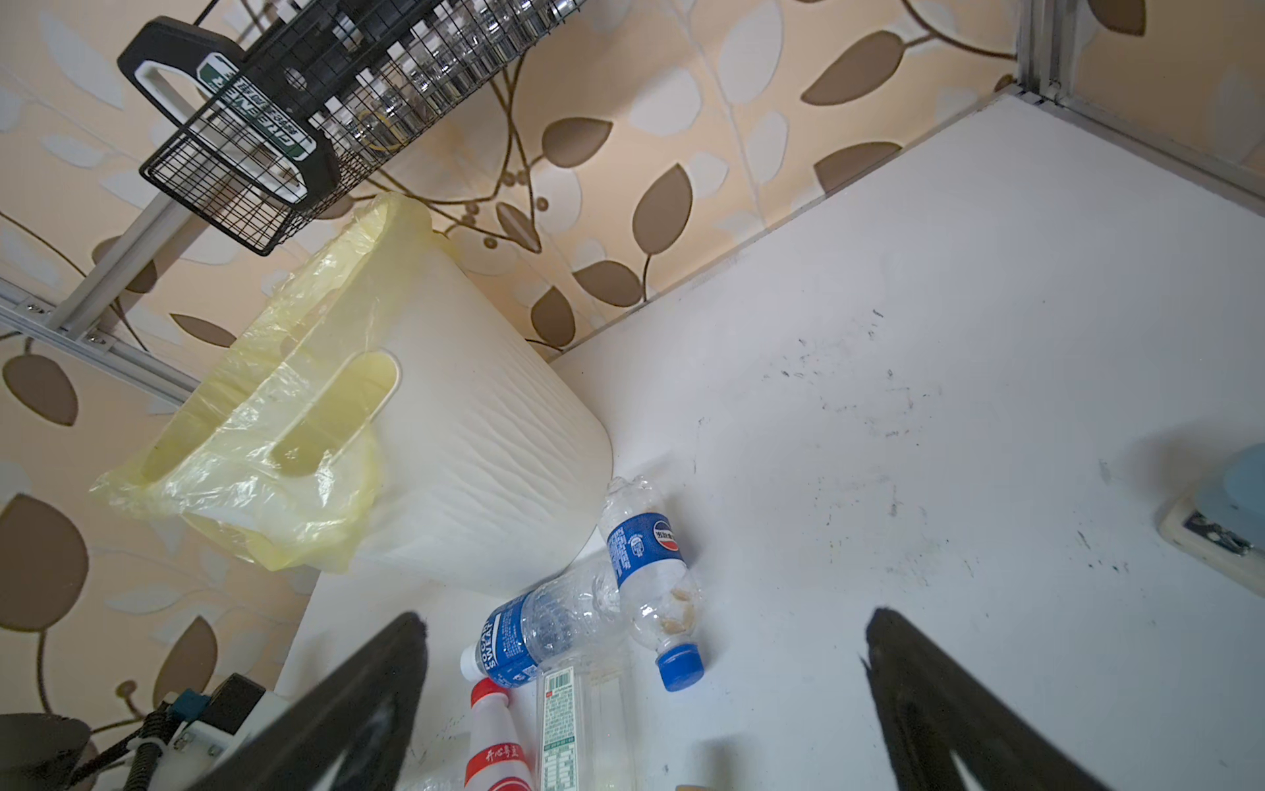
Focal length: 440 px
Q: Could a parallel gripper set to 2 cm close around the blue-capped bottle at [661, 602]? Format: JSON
A: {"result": false}
Q: For the red cap at [485, 687] and the blue-capped bottle at [661, 602], which is farther from the camera? Format: JSON
A: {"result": "red cap"}
Q: How far are the blue-capped bottle at [661, 602] and the red cap at [485, 687] from each other in centimeters? A rough figure will do. Format: JSON
A: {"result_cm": 20}
